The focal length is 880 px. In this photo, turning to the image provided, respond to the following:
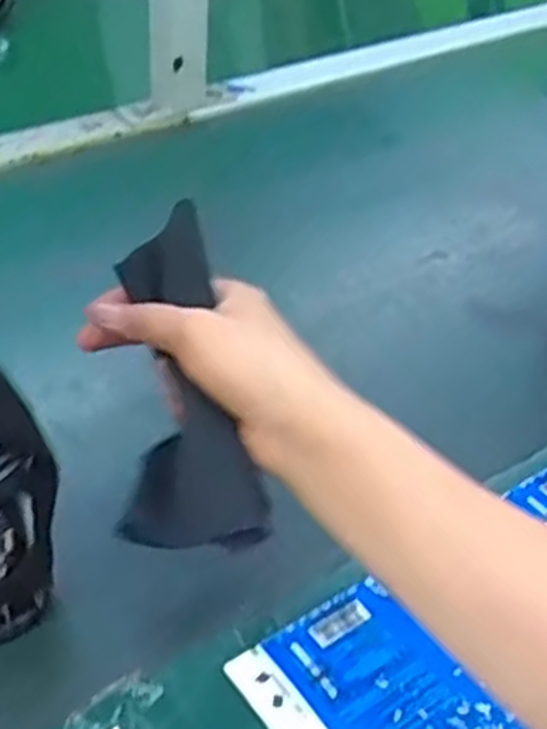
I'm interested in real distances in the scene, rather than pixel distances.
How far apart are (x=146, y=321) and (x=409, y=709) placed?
224 millimetres

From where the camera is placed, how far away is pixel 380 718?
1.375ft

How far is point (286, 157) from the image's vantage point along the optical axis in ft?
2.79

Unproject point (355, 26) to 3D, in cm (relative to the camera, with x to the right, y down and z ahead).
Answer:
(15.2, -63.1, 165.9)

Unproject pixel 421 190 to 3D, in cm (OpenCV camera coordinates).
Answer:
(12.9, -15.2, 77.7)

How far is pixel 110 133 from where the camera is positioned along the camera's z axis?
81.0 centimetres

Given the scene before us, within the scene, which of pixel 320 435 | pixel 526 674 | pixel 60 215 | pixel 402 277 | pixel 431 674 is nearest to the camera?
pixel 526 674

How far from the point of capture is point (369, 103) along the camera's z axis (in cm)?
82.5

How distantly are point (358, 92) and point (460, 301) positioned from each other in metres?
0.26

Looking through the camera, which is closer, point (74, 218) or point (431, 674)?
point (431, 674)

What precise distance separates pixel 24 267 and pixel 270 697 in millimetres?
457

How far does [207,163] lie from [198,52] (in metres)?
0.10

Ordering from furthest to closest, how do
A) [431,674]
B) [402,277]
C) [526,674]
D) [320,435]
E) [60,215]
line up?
[60,215]
[402,277]
[431,674]
[320,435]
[526,674]

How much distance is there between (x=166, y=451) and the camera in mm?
404

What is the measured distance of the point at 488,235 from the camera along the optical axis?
29.35 inches

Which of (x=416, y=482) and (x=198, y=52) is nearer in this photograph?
(x=416, y=482)

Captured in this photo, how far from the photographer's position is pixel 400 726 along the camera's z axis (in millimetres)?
417

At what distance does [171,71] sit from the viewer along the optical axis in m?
0.81

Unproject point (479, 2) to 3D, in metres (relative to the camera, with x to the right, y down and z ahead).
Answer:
(0.325, -0.573, 1.417)

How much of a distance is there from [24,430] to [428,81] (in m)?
0.59

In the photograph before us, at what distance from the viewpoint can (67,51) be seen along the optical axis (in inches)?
58.04

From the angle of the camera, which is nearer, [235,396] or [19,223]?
[235,396]

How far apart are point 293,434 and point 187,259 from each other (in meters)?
0.11
